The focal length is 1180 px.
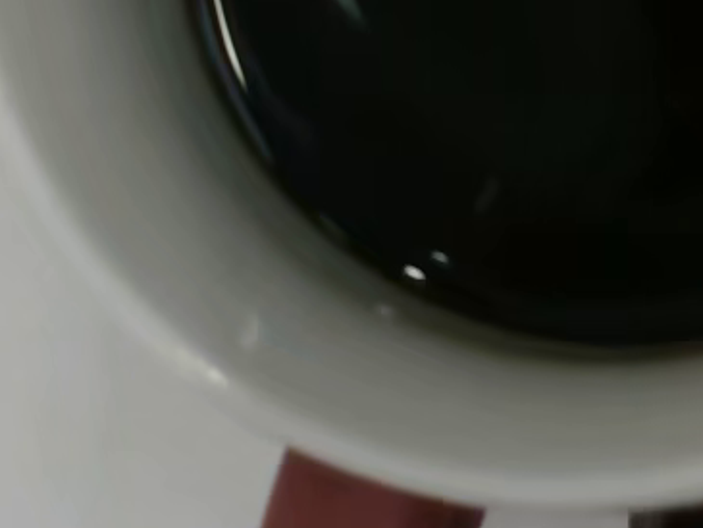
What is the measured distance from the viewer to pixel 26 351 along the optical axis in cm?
22.4

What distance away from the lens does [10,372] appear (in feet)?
0.744

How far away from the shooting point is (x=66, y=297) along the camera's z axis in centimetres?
21.8

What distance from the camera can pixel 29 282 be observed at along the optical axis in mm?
221

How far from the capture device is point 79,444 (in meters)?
0.224

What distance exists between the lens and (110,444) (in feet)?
0.728

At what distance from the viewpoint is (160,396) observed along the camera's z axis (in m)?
0.216

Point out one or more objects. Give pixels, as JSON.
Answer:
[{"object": "coffee", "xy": [596, 14]}]

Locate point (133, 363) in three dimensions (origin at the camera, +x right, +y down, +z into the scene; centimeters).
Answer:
(-3.9, 1.8, 21.6)

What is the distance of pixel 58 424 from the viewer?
0.225m

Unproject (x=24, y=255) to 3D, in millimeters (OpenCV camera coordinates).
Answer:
(-60, -2, 220)
